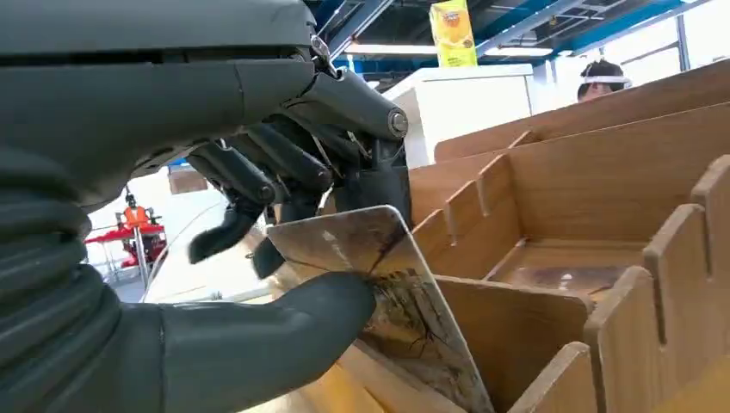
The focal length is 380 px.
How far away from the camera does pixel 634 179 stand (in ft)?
0.45

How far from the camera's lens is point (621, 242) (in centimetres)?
14.6

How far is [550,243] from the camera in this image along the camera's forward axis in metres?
0.17

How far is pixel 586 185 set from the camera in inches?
5.97

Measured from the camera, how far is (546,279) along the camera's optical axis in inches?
5.90

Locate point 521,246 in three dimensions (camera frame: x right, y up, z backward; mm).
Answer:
(78, -19, -185)

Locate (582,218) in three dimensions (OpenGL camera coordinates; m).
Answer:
(0.093, -0.004, -0.157)

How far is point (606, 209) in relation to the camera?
0.485 feet

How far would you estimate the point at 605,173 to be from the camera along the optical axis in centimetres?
14.4

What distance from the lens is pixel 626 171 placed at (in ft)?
0.45

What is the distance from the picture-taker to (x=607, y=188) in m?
0.14
